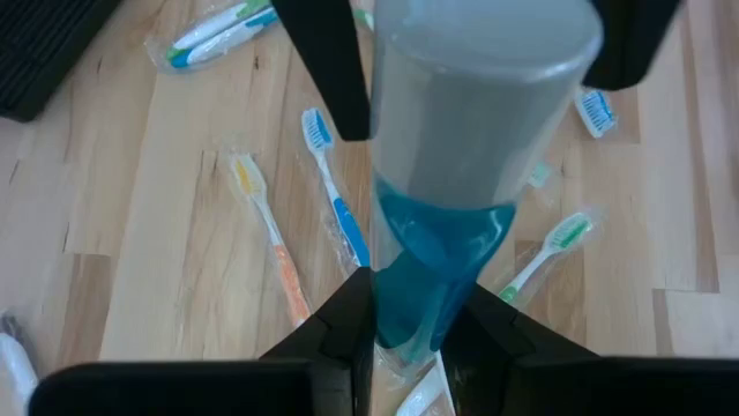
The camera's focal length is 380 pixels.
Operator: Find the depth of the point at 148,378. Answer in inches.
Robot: Depth: 1.4in.
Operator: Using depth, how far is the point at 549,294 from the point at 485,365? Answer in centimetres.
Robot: Roughly 19.7cm.
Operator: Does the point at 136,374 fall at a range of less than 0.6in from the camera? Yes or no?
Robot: No
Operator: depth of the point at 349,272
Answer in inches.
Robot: Roughly 9.6in.
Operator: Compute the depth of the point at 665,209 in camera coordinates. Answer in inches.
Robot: About 9.9in from the camera.
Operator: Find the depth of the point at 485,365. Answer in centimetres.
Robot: It's 6.9cm away.
